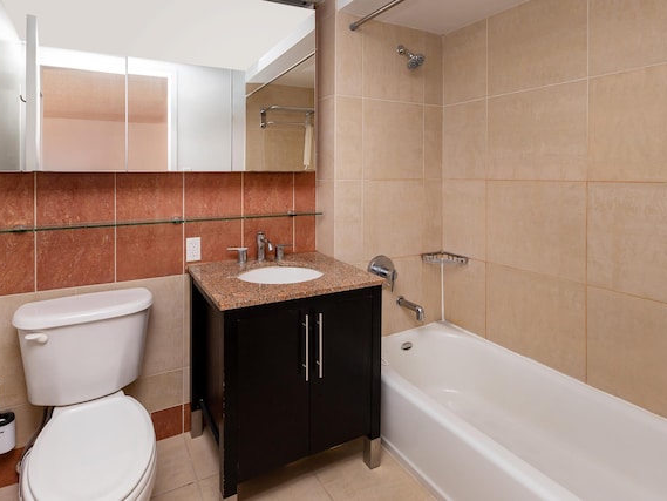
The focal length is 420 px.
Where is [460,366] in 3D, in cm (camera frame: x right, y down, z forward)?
(69, 63, 232)

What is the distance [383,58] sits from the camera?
217 centimetres

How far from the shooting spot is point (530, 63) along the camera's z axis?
1.94 meters

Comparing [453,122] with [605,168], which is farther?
[453,122]

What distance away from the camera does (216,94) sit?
6.15 feet

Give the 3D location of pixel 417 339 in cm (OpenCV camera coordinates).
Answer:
(47, 50, 237)

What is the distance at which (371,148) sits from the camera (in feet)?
7.15

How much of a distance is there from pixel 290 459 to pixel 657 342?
1.45m

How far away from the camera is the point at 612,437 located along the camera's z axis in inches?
65.7

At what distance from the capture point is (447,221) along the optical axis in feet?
8.08

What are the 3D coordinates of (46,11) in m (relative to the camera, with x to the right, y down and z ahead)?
(-1.06, -0.88, 1.53)

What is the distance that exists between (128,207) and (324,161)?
3.13 ft

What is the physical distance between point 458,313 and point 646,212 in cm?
108

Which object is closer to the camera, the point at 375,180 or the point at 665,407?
the point at 665,407

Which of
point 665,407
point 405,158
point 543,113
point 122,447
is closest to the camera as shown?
point 122,447

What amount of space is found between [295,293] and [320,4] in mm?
1511

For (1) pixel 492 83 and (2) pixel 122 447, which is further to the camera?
(1) pixel 492 83

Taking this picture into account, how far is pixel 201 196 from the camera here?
197 centimetres

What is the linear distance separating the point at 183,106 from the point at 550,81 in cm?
160

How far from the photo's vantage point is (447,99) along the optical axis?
7.85ft

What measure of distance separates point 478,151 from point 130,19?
1.72m

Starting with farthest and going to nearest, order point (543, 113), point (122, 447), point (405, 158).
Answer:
point (405, 158) > point (543, 113) > point (122, 447)

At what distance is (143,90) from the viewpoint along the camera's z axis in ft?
5.63
